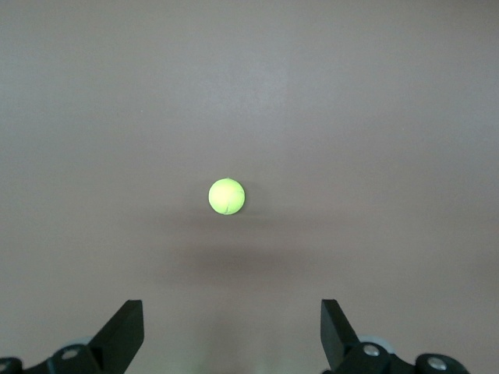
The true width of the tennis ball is 6 cm.
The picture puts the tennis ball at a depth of 53 cm.
